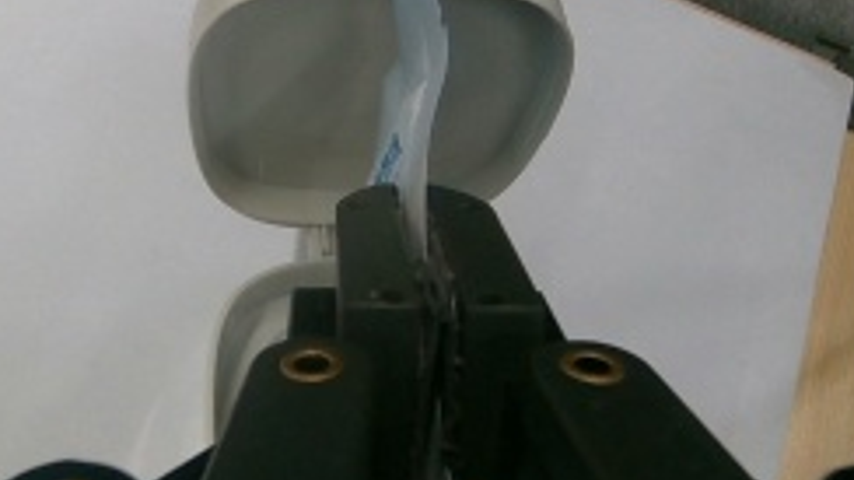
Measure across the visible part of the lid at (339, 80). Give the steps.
Real span: about 7.3 cm
Endpoints: (190, 80), (565, 80)
Span in the image = 565 - 190 = 375 px
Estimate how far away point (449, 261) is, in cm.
9.7
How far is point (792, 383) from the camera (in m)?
0.300
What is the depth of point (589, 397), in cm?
7.3
